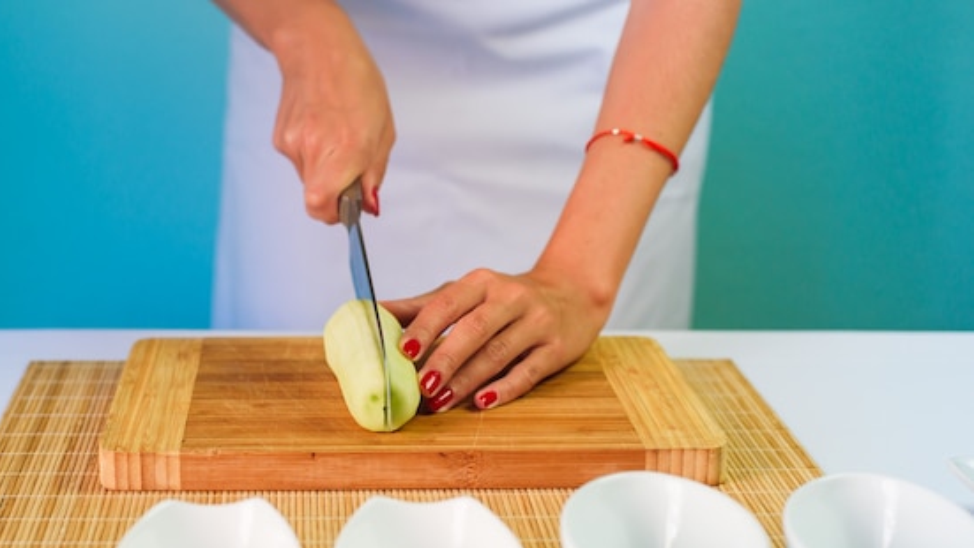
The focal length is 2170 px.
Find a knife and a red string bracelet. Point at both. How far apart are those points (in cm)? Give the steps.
Knife: at (365, 280), depth ≈ 120.6 cm
Red string bracelet: at (637, 140), depth ≈ 133.2 cm
Offset across the image ≈ 18.7 cm
Depth offset = 133.2 - 120.6 = 12.6 cm
Distance = √(offset across the image² + depth offset²) = √(18.7² + 12.6²) = 22.5 cm
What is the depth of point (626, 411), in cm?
118.9
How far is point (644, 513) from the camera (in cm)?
102.6
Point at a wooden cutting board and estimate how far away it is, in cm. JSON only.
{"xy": [449, 448], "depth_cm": 113.3}
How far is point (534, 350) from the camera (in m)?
1.224
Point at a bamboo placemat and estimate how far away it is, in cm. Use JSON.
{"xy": [92, 522], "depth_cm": 109.6}
